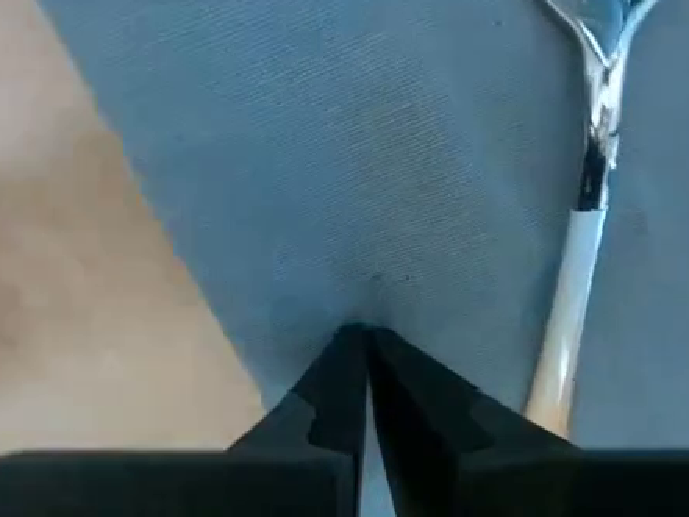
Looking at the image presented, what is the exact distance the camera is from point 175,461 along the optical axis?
34 millimetres

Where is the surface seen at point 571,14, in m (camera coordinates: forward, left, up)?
(0.074, -0.032, 0.035)

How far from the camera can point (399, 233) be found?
8.5 centimetres

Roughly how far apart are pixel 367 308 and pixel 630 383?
2.07 inches

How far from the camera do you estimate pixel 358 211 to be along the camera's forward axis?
0.083m

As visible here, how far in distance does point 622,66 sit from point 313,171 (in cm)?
4.9

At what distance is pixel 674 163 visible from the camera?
0.083m

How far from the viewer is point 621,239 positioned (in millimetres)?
86

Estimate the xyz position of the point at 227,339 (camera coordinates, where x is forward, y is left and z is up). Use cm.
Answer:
(9.2, 2.2, -1.5)

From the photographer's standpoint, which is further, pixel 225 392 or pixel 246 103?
pixel 225 392

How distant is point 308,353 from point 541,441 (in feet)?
0.147

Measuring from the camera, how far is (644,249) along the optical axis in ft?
0.287

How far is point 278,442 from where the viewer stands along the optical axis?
0.196 feet

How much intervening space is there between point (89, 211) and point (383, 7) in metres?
0.057

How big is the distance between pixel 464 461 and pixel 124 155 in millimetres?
70

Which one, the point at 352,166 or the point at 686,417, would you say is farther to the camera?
the point at 686,417

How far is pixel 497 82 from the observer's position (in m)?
0.076

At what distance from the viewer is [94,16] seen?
0.078 m

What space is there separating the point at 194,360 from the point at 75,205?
0.113 feet

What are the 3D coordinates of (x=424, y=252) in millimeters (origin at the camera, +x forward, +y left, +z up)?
(86, -13, 1)

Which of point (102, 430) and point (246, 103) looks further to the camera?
point (102, 430)
